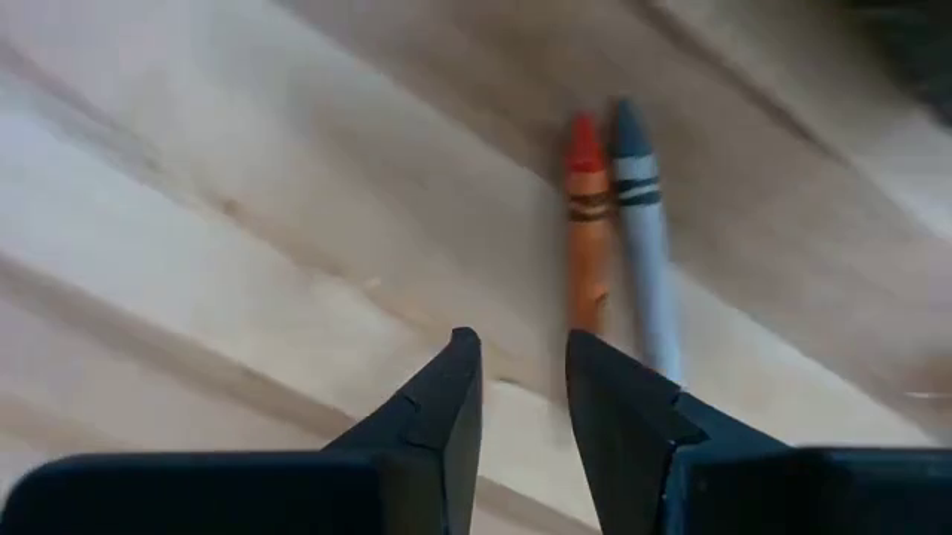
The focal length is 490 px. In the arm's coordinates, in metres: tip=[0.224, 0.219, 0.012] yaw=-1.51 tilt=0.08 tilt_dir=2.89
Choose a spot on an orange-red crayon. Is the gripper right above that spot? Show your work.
Orange-red crayon: pixel (586, 183)
Going straight down, the gripper lands at: (527, 302)
Gap right in the picture ≈ 0.012 m
Gap up in the picture ≈ 0.033 m
Picture right, in the arm's axes = (cos(yaw), sin(yaw)) = (cos(-1.51), sin(-1.51)) = (0.061, -0.998)
Picture up, in the arm's axes = (-sin(yaw), cos(yaw)) = (0.998, 0.061)
Move = gap right × picture right + gap up × picture up = 0.012 × (0.061, -0.998) + 0.033 × (0.998, 0.061) = (0.034, -0.010) m
Target = tip + move = (0.224, 0.219) + (0.034, -0.010) = (0.258, 0.209) m
Length of the move = √(0.034² + (-0.010)²) = 0.035 m
Lined up (within 0.02 m)? 0.035 ≥ 0.02, so no
